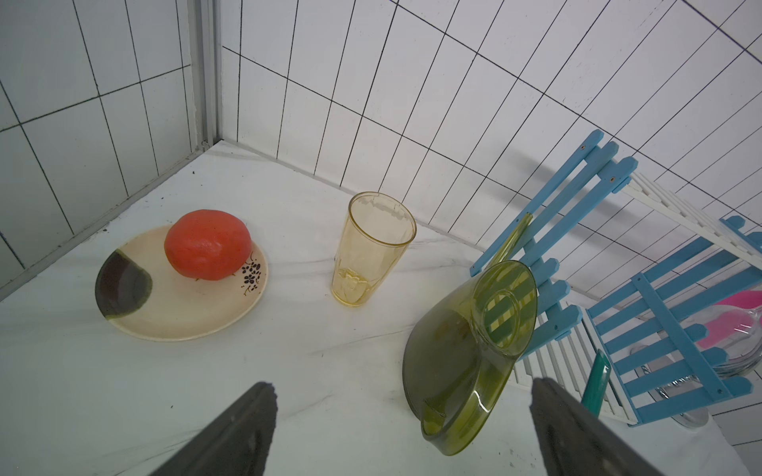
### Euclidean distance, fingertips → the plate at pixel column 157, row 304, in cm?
30.4 cm

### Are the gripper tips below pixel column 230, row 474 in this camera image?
no

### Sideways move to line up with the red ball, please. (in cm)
left by 19.1 cm

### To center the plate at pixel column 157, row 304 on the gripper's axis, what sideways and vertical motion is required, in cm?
left by 24.3 cm; down by 9.6 cm

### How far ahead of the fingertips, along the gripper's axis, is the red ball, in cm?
18.6 cm

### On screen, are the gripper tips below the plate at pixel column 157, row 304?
yes

